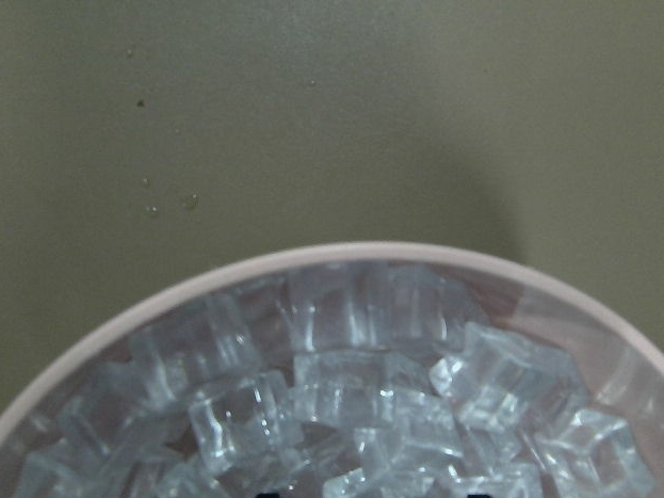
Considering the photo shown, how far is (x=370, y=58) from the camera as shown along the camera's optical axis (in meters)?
0.19

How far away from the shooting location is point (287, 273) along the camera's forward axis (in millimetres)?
127

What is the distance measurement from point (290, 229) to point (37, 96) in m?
0.10

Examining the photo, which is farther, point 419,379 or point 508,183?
point 508,183

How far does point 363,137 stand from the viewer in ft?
0.64

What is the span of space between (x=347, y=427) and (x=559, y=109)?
0.15 m

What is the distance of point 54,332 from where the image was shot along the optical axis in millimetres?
195

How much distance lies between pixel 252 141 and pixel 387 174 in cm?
5.5

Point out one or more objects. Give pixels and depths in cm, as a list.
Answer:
- ice (351,397): 14.6 cm

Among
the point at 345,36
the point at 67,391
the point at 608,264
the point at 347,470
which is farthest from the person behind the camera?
the point at 608,264

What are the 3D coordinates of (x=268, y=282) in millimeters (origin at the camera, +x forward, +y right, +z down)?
(125, -16, 8)

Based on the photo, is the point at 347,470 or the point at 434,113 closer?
the point at 347,470

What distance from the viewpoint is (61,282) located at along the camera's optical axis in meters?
0.19

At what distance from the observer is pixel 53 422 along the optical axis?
0.380ft

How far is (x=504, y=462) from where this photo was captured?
0.15 m

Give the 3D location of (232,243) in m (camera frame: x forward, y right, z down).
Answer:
(0.198, -0.040, -0.002)

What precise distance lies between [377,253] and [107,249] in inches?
4.94

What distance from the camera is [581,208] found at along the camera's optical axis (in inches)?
8.32
